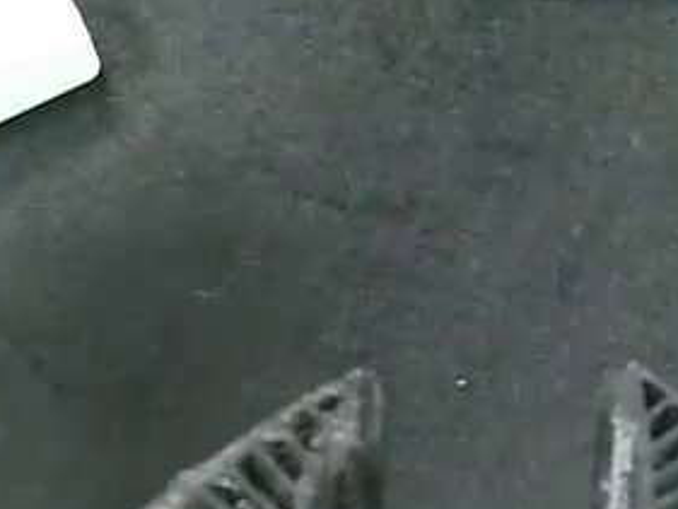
[request] i need the depth for the point at (8, 363)
A rough figure will do.
[reply] 225 millimeters
[request] What is the true 3D distance from the point at (560, 252) to the point at (254, 182)? A rough figure will do.
[reply] 66 millimeters
[request] depth from camera for the point at (68, 220)
A rough figure will do.
[reply] 234 millimeters
[request] Give me the depth of the point at (237, 348). A rough figure will do.
[reply] 223 millimeters
[request] Depth of the point at (560, 252) from the viewer? A rough figure will do.
[reply] 225 millimeters
[request] How far back from the lens is the point at (254, 182)? A rough figure will do.
[reply] 235 millimeters
